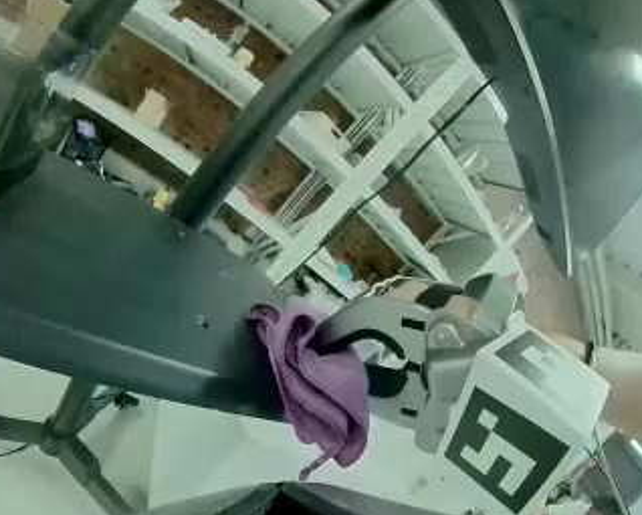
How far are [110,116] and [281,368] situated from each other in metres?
1.394

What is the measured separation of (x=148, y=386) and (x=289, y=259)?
1.366 metres

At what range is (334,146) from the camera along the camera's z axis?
5.328ft

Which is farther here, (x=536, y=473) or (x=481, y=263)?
(x=481, y=263)

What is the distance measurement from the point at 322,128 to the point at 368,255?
1025 mm

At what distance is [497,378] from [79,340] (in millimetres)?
195

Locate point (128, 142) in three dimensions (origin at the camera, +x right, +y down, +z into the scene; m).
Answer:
(-1.130, -0.763, 1.656)

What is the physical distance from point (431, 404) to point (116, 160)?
2063 millimetres

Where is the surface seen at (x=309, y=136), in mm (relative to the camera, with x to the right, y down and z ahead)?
(-39, -526, 1341)

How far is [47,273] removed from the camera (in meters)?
0.122

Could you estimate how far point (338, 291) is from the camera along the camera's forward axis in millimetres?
1742

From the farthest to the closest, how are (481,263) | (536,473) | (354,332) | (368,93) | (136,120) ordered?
(481,263) > (368,93) > (136,120) > (354,332) > (536,473)

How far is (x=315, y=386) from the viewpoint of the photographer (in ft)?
0.632

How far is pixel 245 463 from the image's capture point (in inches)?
16.57

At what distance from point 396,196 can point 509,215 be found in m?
0.755

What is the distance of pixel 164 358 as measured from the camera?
141 mm

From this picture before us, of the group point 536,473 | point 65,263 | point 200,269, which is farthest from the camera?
point 200,269

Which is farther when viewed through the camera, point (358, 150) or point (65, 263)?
point (358, 150)

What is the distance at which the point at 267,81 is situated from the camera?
0.344 meters

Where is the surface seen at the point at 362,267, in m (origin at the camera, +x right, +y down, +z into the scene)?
(0.307, 0.070, 2.303)

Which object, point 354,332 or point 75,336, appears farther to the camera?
point 354,332

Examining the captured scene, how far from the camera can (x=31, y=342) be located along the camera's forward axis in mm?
93

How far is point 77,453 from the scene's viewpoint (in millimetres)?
386
